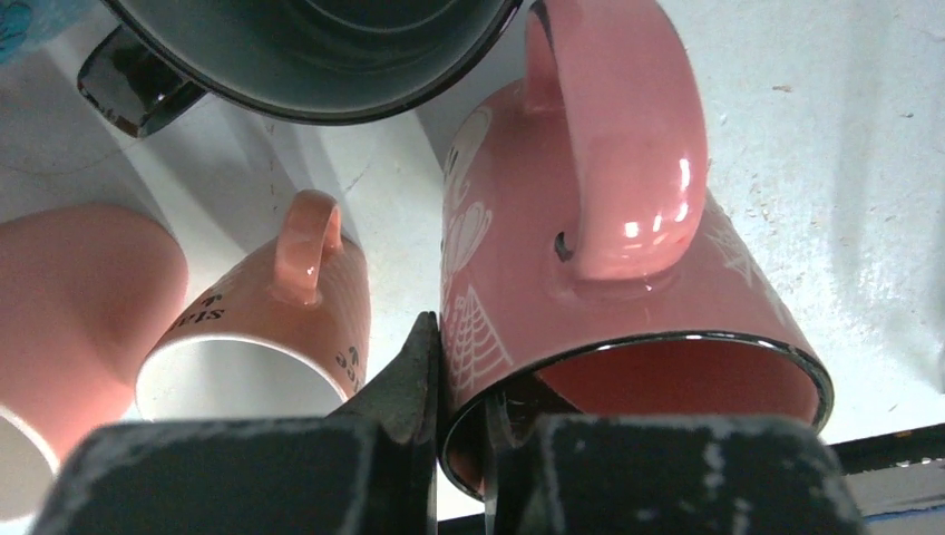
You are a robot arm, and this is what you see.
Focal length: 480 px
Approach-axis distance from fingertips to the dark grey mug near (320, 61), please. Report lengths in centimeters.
For the fingertips to be even with the dark grey mug near (320, 61), the arm must advance 3.5 centimeters.
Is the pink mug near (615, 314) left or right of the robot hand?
For alignment with the pink mug near (615, 314), the direction of travel is right.
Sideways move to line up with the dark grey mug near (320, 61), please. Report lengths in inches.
Measured sideways from the fingers, the position of the dark grey mug near (320, 61) is 1.5 inches to the left.
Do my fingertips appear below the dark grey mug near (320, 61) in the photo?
Yes.
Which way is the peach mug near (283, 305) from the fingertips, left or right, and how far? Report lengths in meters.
The lateral move that lines the hand up with the peach mug near (283, 305) is 0.058 meters to the left.
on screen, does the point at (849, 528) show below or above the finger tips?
In the picture, the point at (849, 528) is below the finger tips.
